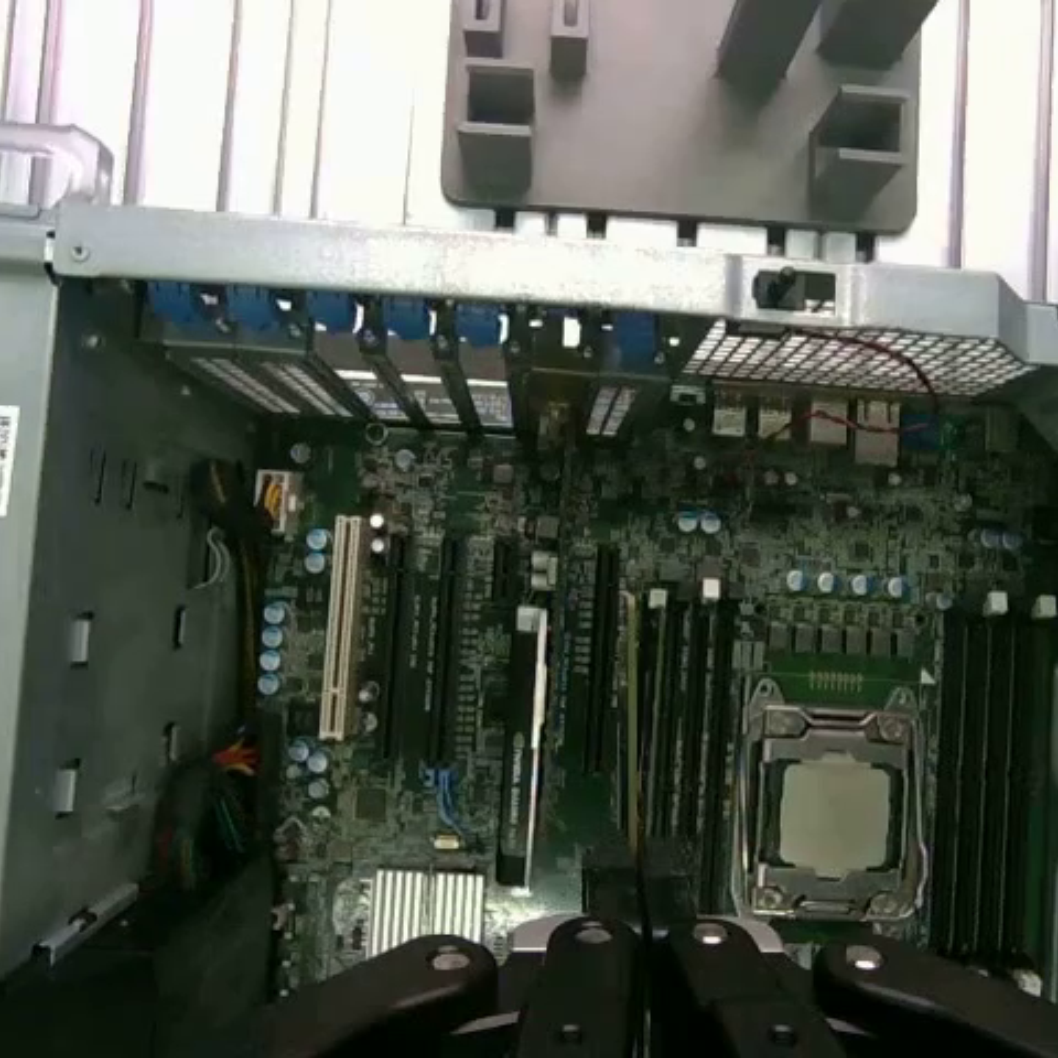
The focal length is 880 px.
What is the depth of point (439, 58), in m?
0.380
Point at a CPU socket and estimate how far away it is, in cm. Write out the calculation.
Position in the image: (829, 832)
Opposite edges: (829, 917), (835, 708)
Size in the image = sqrt((835 - 829)**2 + (917 - 708)**2) = 209 px
True size ~ 8.3 cm
Distance from the camera = focal length * true size / size in the image = 880 * 8.3 / 209 = 34.9 cm
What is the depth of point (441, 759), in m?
0.337
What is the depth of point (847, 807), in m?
0.344
